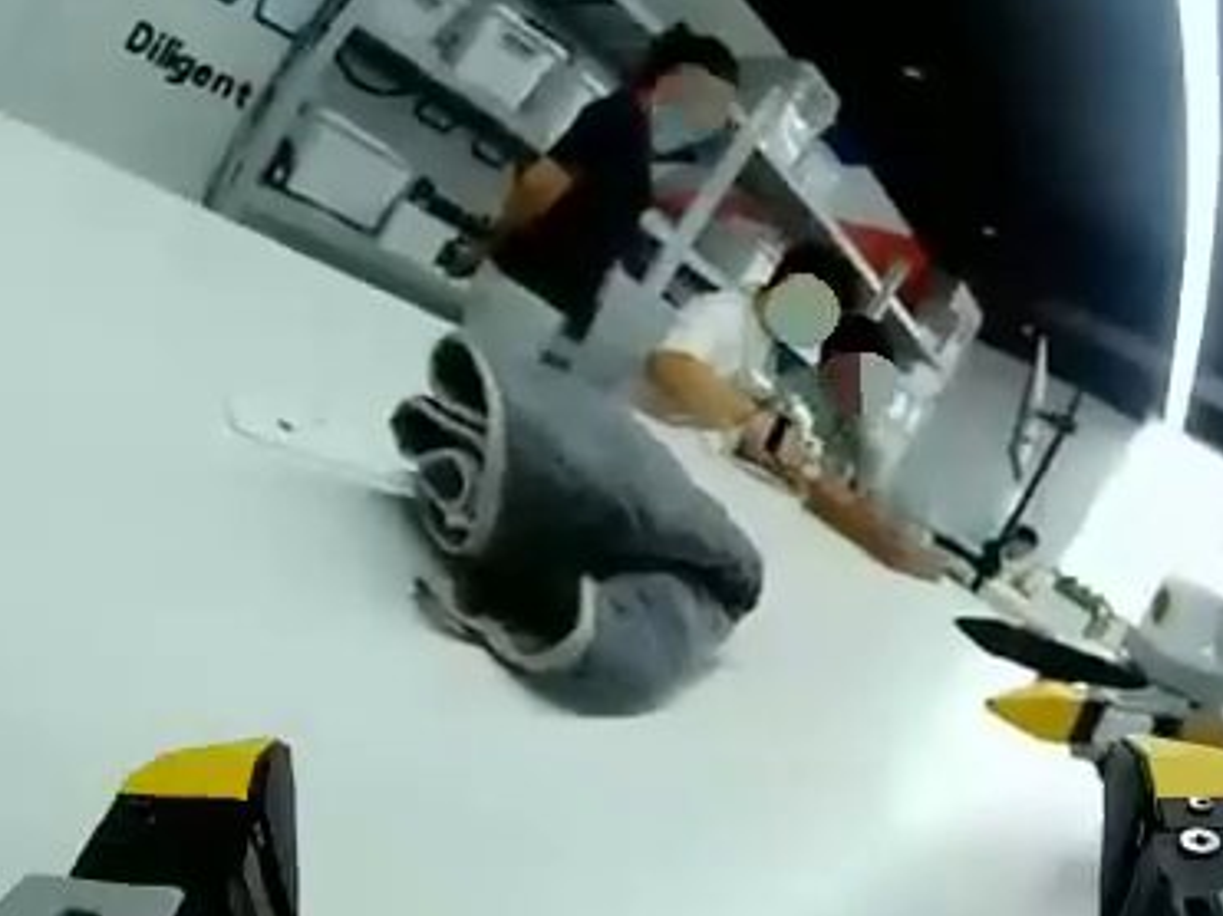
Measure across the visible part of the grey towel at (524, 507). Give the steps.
True span ≈ 18.3 cm
Endpoints: (392, 418), (723, 641)
Apparent span = sqrt((723 - 392)^2 + (641 - 418)^2) = 399 px
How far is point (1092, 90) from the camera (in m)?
2.586
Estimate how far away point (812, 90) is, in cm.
275.2
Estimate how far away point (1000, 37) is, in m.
2.623
